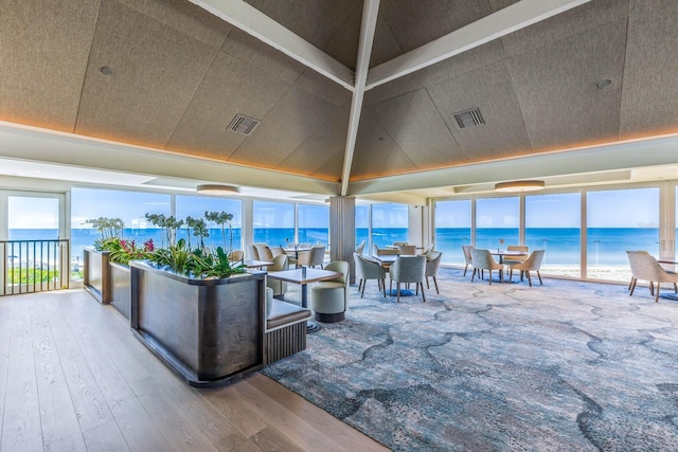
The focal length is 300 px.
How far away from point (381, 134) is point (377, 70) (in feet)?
5.18

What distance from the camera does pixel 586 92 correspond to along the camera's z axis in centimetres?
399

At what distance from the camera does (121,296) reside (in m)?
4.90

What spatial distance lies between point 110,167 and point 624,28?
674cm

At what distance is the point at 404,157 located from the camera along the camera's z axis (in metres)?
6.43

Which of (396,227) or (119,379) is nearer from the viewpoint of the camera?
(119,379)

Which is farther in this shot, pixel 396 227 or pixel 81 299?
pixel 396 227

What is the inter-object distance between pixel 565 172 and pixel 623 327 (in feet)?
8.04

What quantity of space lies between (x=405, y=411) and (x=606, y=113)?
4711 mm

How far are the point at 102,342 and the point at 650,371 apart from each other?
607 centimetres

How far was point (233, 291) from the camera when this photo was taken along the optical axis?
2855 millimetres

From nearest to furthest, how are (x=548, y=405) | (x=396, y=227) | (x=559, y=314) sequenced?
(x=548, y=405), (x=559, y=314), (x=396, y=227)

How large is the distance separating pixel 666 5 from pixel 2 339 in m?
8.24

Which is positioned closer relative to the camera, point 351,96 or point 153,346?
point 153,346

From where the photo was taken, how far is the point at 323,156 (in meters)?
6.73

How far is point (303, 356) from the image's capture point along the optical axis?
3377 millimetres

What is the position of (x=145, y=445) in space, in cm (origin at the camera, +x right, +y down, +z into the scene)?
(-127, 144, 198)

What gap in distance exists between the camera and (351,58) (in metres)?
4.48

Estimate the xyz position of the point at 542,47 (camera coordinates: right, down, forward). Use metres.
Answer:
(2.45, -2.15, 3.63)

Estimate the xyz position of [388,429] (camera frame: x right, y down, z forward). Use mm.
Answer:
(352, 1452, 2158)

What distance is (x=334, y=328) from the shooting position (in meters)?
4.29

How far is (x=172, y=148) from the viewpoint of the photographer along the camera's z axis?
507 centimetres

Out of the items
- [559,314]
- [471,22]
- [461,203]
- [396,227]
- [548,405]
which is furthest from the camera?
[396,227]
